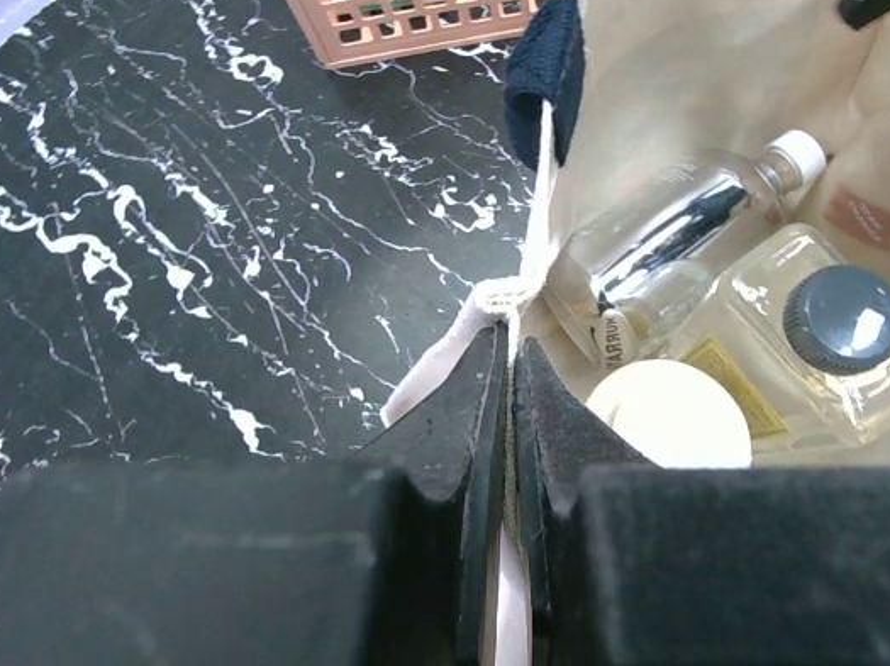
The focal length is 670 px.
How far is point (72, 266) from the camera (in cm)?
43.3
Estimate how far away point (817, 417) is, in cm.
22.7
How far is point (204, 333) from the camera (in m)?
0.41
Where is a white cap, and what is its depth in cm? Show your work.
Location: (795, 144)
Edge pixels: (782, 135), (820, 174)
Apparent size = √((820 − 782)² + (174 − 135)²) = 54 px
Actual size ≈ 2.8 cm
Distance from the camera = focal length × actual size ÷ apparent size = 670 × 2.8 ÷ 54 = 34.7 cm
